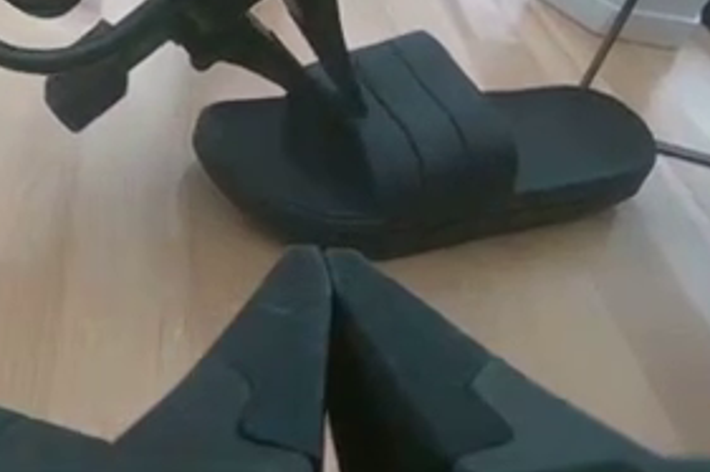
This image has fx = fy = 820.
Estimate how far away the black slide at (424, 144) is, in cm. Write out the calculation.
Actual size ~ 9.7 cm
Endpoints: (401, 39), (446, 243)
Apparent size = sqrt((446 - 401)**2 + (243 - 39)**2) = 209 px
Distance = focal length * actual size / apparent size = 820 * 9.7 / 209 = 38.1 cm
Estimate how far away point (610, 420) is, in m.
0.315
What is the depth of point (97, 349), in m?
0.292
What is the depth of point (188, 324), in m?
0.310
